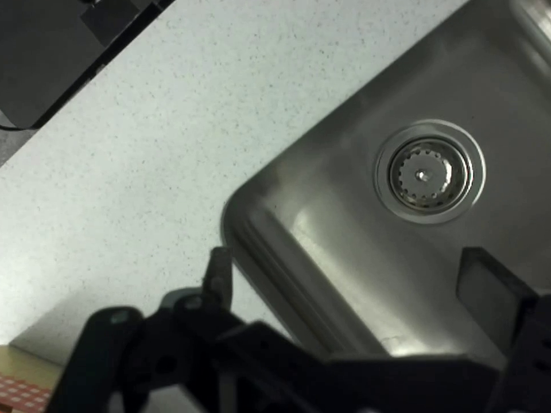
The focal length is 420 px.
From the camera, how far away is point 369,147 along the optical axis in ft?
1.078

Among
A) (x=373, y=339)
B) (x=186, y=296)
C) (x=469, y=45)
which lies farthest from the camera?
(x=373, y=339)

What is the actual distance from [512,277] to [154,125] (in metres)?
0.292

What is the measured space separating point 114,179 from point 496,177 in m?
0.305

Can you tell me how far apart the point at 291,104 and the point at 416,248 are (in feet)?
0.491

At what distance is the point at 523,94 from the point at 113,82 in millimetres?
319

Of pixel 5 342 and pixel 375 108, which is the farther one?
pixel 5 342

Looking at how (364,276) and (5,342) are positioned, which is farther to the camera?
(5,342)

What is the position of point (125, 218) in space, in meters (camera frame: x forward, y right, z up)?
(0.360, -0.130, -0.010)

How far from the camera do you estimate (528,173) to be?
0.315 metres

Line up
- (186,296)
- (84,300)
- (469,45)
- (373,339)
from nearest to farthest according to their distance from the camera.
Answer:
(186,296) → (469,45) → (373,339) → (84,300)

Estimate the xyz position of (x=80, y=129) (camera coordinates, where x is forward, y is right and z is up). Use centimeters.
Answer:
(35.8, -16.8, 6.6)

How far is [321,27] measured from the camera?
0.325 metres

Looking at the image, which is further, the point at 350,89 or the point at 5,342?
the point at 5,342

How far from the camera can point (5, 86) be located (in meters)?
0.429

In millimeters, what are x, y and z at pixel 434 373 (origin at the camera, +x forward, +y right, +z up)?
(92, 34, -36)

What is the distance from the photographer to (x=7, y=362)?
0.343m

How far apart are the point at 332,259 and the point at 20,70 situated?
1.205 feet

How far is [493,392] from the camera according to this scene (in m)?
0.077

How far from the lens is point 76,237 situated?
0.367 metres

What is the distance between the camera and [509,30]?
1.009 ft

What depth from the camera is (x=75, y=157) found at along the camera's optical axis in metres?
0.361

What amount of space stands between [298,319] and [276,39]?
0.736ft
